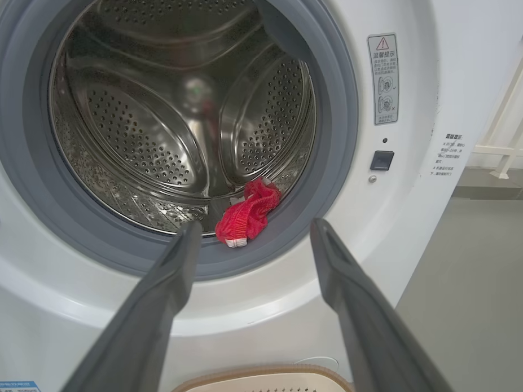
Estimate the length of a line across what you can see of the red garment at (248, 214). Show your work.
Physical span ≈ 10.3 cm
Endpoints: (226, 244), (272, 183)
Apparent span = √((272 - 226)² + (244 - 183)²) = 76 px
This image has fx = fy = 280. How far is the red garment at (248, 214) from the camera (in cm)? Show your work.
Depth = focal length · physical span / apparent span = 280 · 10.3 / 76 = 37.9 cm
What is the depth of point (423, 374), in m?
0.05
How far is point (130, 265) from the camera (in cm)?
32.2
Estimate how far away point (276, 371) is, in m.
0.43
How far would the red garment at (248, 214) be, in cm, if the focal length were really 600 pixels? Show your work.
Depth = focal length · physical span / apparent span = 600 · 10.3 / 76 = 81.3 cm
